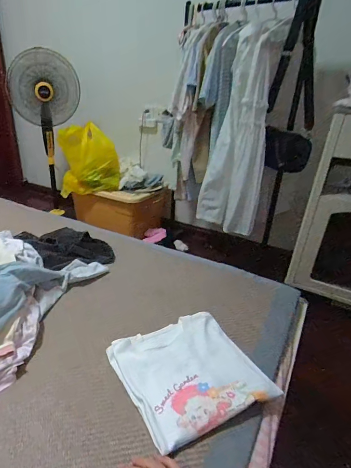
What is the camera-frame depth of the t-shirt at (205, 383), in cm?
60.9
